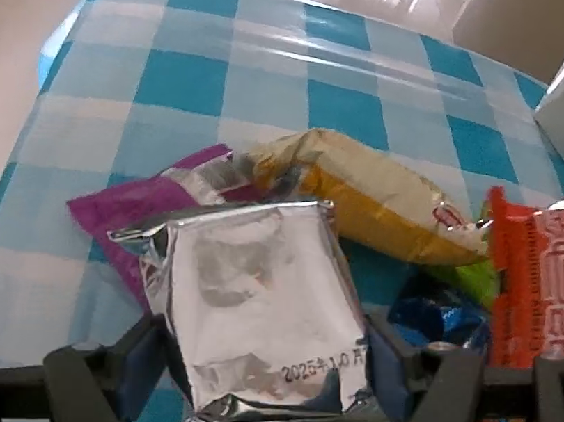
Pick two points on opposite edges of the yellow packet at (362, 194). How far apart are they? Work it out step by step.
Actual size ≈ 11.6 cm
Opposite edges: (272, 141), (480, 264)
Size in the image = √((480 - 272)² + (264 - 141)²) = 242 px
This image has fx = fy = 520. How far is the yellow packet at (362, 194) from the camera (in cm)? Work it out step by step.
Depth = focal length · actual size / size in the image = 520 · 11.6 / 242 = 24.9 cm
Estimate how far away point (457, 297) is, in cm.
26.0
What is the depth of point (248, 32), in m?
0.37
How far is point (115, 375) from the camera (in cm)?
9.8
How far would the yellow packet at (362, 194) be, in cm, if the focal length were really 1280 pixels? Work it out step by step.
Depth = focal length · actual size / size in the image = 1280 · 11.6 / 242 = 61.4 cm
